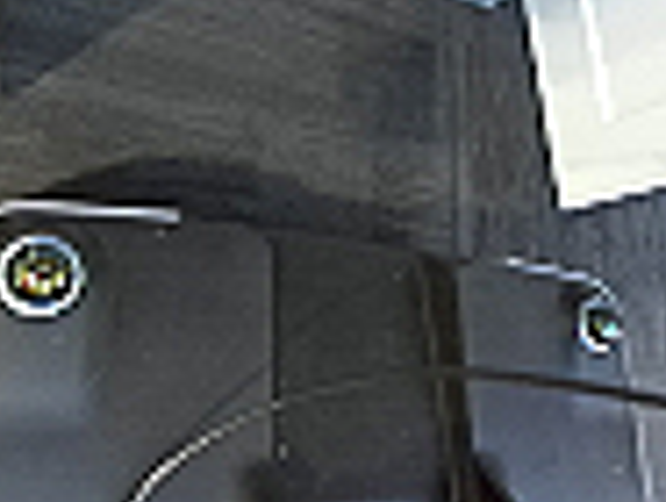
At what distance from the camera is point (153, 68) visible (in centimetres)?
78.5

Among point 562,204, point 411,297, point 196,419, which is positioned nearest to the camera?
point 196,419

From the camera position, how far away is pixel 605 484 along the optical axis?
634mm

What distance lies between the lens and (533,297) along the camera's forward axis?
660 millimetres

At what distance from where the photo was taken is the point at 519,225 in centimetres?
103.7

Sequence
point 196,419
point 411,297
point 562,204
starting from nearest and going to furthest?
point 196,419, point 411,297, point 562,204

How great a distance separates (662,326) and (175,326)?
98.7 cm

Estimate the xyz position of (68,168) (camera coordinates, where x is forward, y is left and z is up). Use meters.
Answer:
(0.716, 0.295, 0.091)

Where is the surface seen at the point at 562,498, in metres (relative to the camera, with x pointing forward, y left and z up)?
(0.601, -0.218, -0.235)

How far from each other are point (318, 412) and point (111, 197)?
37.0 cm

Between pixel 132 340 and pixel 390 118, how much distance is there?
2.009 ft

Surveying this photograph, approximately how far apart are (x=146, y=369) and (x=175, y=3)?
0.537 m

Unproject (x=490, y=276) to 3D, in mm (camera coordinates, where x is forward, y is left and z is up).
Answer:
(642, -157, -25)

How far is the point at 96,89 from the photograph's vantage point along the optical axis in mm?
744

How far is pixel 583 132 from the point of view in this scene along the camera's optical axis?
92.7cm

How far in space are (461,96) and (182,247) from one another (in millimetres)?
674

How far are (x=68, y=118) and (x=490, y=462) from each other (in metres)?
0.575

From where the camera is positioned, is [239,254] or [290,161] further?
[290,161]

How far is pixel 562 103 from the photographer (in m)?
0.962

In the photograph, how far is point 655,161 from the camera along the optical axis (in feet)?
2.707

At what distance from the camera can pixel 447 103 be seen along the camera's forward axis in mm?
1015

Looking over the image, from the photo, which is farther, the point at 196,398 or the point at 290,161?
the point at 290,161

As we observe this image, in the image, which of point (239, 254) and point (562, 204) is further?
point (562, 204)
